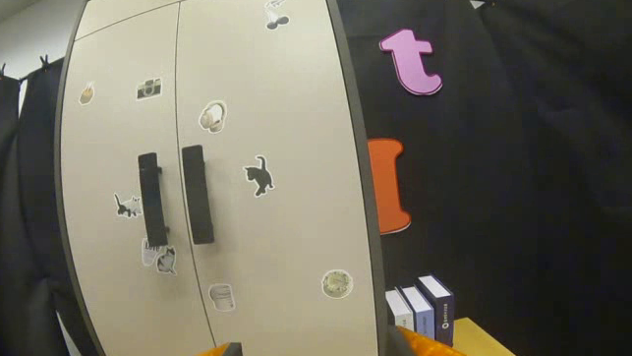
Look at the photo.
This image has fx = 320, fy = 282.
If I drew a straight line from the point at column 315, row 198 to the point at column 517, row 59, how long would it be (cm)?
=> Around 115 centimetres.
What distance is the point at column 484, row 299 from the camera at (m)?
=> Around 0.99 metres.
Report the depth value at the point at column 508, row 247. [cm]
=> Around 100 centimetres.
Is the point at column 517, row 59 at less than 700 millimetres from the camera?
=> No.
